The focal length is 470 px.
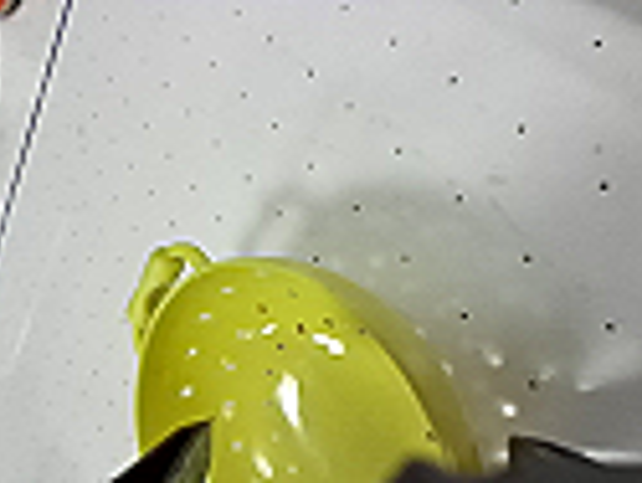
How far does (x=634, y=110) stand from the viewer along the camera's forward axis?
11.6 centimetres

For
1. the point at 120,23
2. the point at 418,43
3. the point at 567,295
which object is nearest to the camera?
the point at 567,295

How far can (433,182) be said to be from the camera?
0.484 feet

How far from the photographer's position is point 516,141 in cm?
13.2

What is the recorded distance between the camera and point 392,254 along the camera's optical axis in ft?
0.514

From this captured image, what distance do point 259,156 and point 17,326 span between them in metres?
0.286

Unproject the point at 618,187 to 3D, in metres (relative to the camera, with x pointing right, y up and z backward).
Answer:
(0.073, 0.013, -0.119)

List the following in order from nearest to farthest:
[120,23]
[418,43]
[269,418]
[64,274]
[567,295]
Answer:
1. [567,295]
2. [418,43]
3. [269,418]
4. [120,23]
5. [64,274]

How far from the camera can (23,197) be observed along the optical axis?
34.3 cm

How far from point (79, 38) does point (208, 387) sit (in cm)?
23.8

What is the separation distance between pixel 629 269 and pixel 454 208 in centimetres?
4.6

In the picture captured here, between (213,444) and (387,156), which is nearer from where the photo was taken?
(387,156)

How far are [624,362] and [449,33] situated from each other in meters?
0.102

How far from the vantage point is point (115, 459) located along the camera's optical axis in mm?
265

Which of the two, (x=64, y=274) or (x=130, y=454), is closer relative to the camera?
(x=130, y=454)

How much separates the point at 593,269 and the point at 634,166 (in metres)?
0.027

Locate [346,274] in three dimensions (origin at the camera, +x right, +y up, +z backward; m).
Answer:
(0.009, -0.012, -0.168)

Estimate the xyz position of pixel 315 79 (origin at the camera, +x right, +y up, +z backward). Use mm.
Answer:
(-2, 60, -173)

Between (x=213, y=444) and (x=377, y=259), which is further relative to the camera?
(x=213, y=444)

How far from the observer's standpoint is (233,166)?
0.201m

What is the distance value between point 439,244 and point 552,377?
47mm

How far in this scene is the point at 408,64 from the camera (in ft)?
0.494

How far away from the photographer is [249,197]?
0.644 feet
